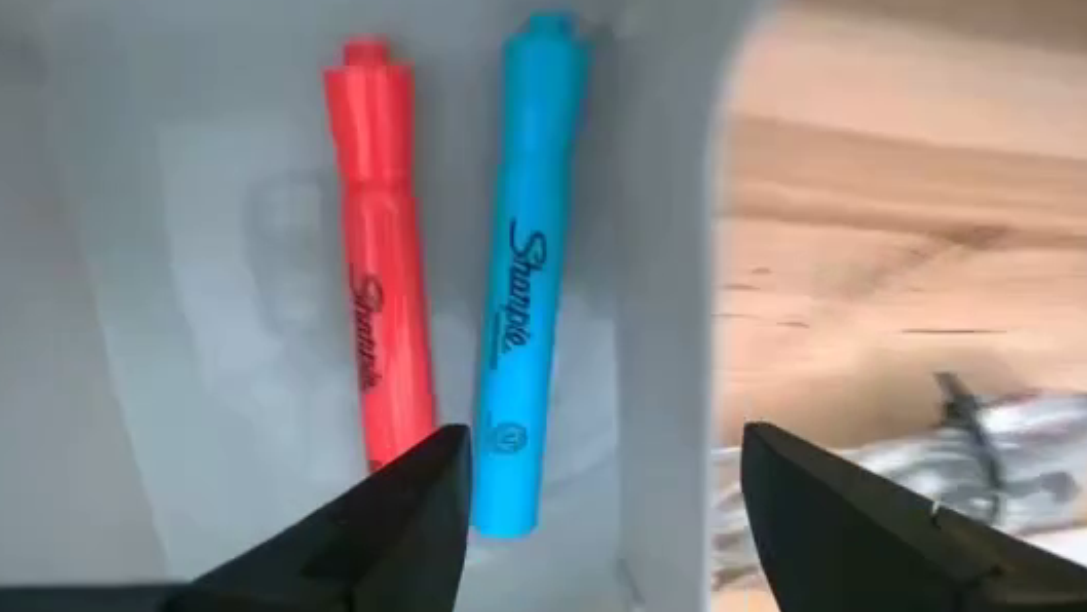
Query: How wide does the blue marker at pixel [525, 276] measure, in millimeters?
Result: 16 mm.
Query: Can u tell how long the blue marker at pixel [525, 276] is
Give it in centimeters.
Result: 11.6 cm.
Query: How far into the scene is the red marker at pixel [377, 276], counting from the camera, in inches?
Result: 5.6 in.
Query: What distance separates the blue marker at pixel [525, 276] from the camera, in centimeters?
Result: 14.5 cm.
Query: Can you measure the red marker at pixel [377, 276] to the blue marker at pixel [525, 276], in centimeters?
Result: 3.2 cm.
